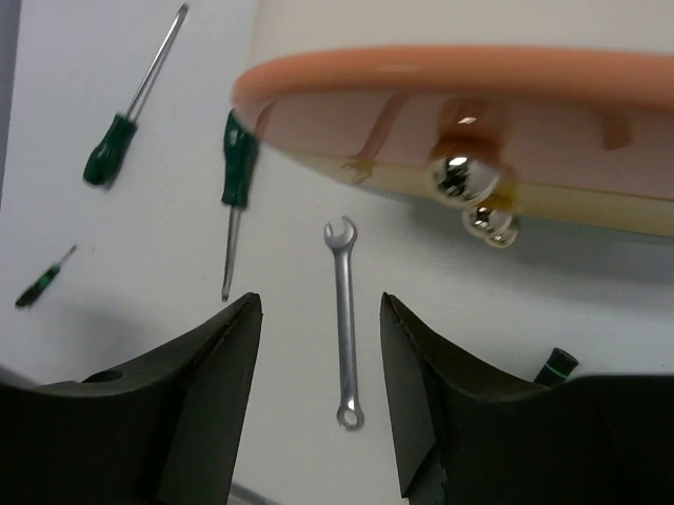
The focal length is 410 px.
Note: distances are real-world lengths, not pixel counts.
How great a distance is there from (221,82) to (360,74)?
0.400 meters

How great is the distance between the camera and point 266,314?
41.3cm

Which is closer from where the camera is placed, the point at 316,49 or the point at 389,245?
the point at 316,49

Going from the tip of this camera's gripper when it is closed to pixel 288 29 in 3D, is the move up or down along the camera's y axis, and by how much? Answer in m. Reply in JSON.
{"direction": "up", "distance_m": 0.081}

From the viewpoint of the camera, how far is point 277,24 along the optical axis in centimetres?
12.1

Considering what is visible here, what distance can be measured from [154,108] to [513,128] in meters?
0.497

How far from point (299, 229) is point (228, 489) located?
303mm

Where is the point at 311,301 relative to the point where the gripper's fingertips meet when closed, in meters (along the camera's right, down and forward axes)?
(-0.018, 0.024, 0.241)

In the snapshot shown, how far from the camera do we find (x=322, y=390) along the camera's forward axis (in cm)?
38.2

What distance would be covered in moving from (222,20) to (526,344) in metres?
0.448

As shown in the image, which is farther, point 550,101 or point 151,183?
point 151,183

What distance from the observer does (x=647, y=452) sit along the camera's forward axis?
0.030 meters

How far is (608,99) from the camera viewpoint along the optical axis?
0.267ft

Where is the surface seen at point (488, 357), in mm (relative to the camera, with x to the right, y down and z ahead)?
(116, 76, 317)

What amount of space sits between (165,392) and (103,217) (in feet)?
1.801

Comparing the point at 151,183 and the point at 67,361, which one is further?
the point at 67,361

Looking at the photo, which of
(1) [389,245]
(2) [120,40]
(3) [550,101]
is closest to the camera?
(3) [550,101]

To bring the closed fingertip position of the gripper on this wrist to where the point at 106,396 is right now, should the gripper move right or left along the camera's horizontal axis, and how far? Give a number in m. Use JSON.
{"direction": "left", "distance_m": 0.025}

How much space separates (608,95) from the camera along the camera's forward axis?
0.080 m

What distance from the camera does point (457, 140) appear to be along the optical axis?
12.0 cm

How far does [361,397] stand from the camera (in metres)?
0.364

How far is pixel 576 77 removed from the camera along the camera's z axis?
3.11 inches

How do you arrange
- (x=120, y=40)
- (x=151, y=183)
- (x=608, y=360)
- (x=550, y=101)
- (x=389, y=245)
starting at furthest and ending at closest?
(x=120, y=40), (x=151, y=183), (x=389, y=245), (x=608, y=360), (x=550, y=101)

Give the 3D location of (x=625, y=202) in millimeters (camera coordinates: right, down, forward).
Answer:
(106, -21, 150)

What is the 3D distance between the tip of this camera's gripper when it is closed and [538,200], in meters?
0.106

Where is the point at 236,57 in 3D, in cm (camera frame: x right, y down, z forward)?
(-10.9, -21.7, 44.2)

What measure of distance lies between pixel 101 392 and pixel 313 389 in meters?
0.341
